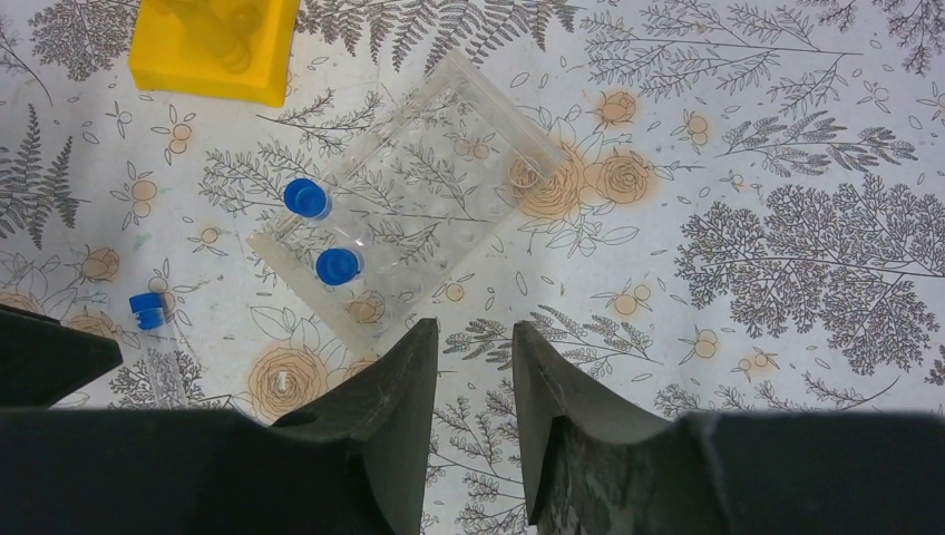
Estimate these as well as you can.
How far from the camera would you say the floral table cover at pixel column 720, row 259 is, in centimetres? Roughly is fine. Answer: about 26cm
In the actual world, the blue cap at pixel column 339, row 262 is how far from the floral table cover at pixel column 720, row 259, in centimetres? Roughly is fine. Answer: about 20cm
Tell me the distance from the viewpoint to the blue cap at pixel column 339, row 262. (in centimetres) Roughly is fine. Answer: about 16cm
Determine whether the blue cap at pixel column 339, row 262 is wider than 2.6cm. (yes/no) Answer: no
